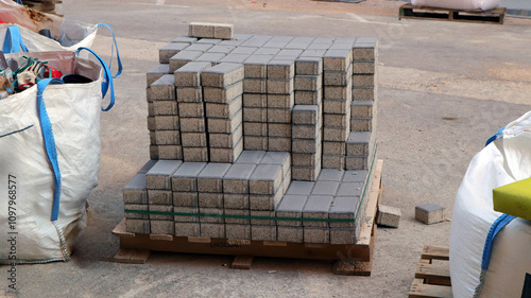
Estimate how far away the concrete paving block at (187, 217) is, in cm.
435.5
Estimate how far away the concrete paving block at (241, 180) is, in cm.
424.2
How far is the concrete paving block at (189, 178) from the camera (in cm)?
427.7
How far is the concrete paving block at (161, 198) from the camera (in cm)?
434.0
